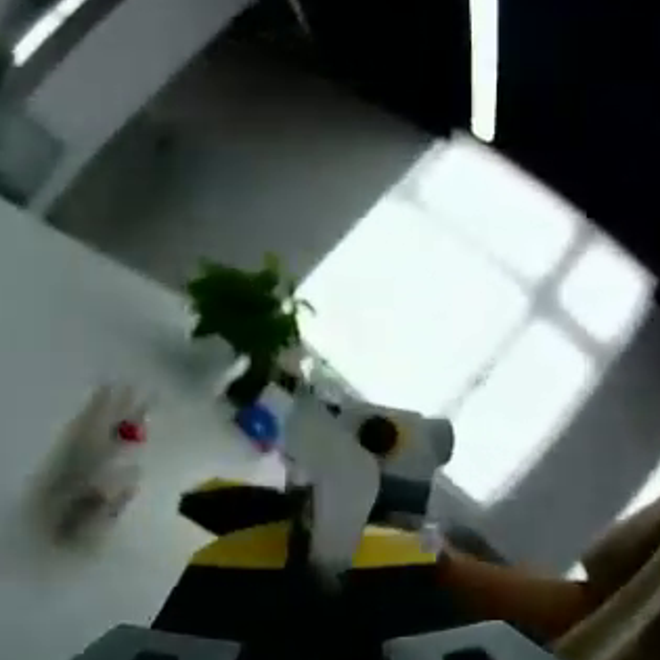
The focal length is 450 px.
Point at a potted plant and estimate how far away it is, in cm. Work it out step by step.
Location: (248, 309)
Edge pixels: (220, 264), (275, 365)
Size in the image = sqrt((275 - 220)^2 + (365 - 264)^2) = 115 px
Actual size: about 31.5 cm
Depth = focal length * actual size / size in the image = 450 * 31.5 / 115 = 123.3 cm
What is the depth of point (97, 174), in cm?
324.6
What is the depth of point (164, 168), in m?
3.080
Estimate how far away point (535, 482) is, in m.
2.056
